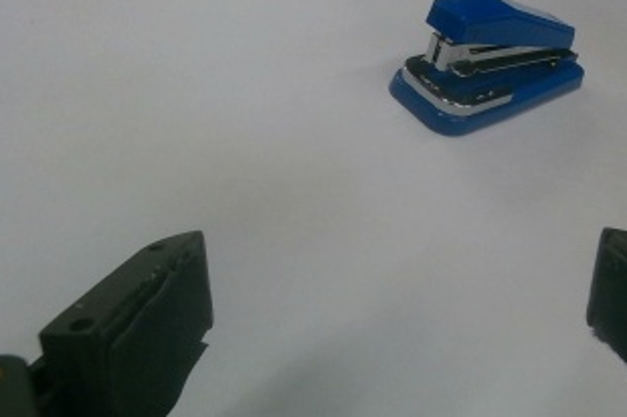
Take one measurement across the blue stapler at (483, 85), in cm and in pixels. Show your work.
Physical size ≈ 7.7 cm
Edge pixels: (457, 135), (526, 6)
Apparent size = √((526 - 457)² + (135 - 6)²) = 146 px
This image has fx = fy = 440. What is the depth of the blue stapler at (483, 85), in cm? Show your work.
Distance from the camera = focal length × physical size / apparent size = 440 × 7.7 / 146 = 23.2 cm
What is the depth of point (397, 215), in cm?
19.3
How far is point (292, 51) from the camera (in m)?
0.271
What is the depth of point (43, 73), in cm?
22.2
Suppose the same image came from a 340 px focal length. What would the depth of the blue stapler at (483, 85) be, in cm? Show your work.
Distance from the camera = focal length × physical size / apparent size = 340 × 7.7 / 146 = 17.9 cm
